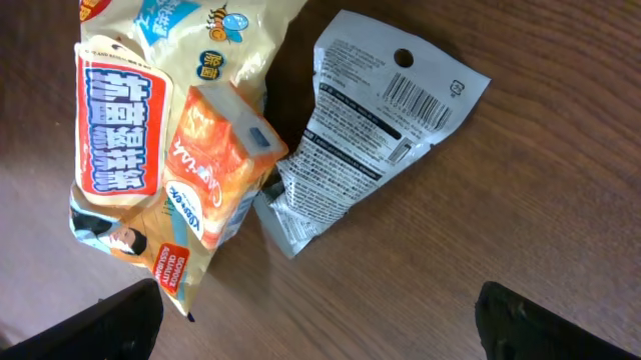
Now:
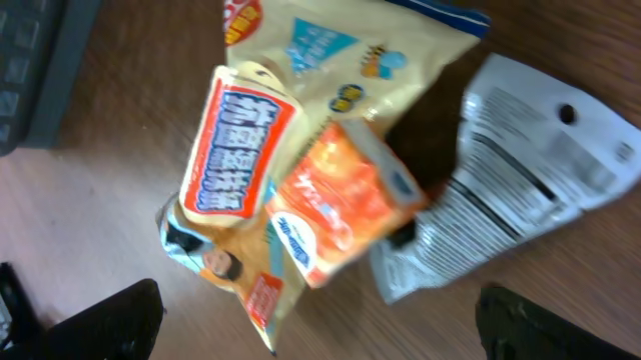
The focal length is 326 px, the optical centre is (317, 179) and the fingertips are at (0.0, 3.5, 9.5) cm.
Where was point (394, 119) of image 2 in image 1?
[258, 81]
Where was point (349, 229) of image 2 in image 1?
[219, 186]
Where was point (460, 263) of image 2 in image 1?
[329, 207]
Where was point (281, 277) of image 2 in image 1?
[187, 246]
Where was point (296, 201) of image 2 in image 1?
[178, 169]
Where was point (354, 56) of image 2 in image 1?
[198, 22]
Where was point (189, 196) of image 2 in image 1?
[85, 179]
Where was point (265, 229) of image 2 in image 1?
[165, 202]
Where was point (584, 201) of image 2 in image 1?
[427, 136]
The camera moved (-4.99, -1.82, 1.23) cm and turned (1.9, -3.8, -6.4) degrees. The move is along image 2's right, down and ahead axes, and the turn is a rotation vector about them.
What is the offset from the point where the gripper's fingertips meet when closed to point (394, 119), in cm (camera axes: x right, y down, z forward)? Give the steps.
Same point in image 1: (258, 81)
Lens distortion: small
With the camera's turn undone = (258, 81) rotated by (-1.9, 3.8, 6.4) degrees = (291, 89)
Parallax in x = 291 - 394 = -103 px
Pixels from centre = 291 - 317 = -26 px
Depth = (focal length × move right - pixels from centre × move ahead) / parallax = (326 × (-4.99) - (-26) × 1.23) / (-103) = (-1626.74 - (-31.98)) / (-103) = -1594.76 / (-103) = 15.5 cm
Right of the camera = (x - centre x) × depth / focal length = (394 - 317) × 15.5 / 326 = 3.7 cm
Down from the camera = (y - centre y) × depth / focal length = (119 - 179) × 15.5 / 326 = -2.9 cm
Offset = (right, down, depth) - fingertips = (3.7, -2.9, 15.5) - (0.0, 3.5, 9.5) = (3.7, -6.4, 6.0) cm
Between the fingers? no
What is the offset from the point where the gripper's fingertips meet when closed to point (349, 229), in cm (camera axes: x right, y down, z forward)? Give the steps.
Same point in image 1: (219, 186)
Lens distortion: small
With the camera's turn undone = (219, 186) rotated by (-1.9, 3.8, 6.4) degrees = (241, 187)
Parallax in x = 241 - 349 = -108 px
Pixels from centre = 241 - 317 = -76 px
Depth = (focal length × move right - pixels from centre × move ahead) / parallax = (326 × (-4.99) - (-76) × 1.23) / (-108) = (-1626.74 - (-93.48)) / (-108) = -1533.26 / (-108) = 14.2 cm
Right of the camera = (x - centre x) × depth / focal length = (349 - 317) × 14.2 / 326 = 1.4 cm
Down from the camera = (y - centre y) × depth / focal length = (229 - 179) × 14.2 / 326 = 2.2 cm
Offset = (right, down, depth) - fingertips = (1.4, 2.2, 14.2) - (0.0, 3.5, 9.5) = (1.4, -1.3, 4.7) cm
Between the fingers? no
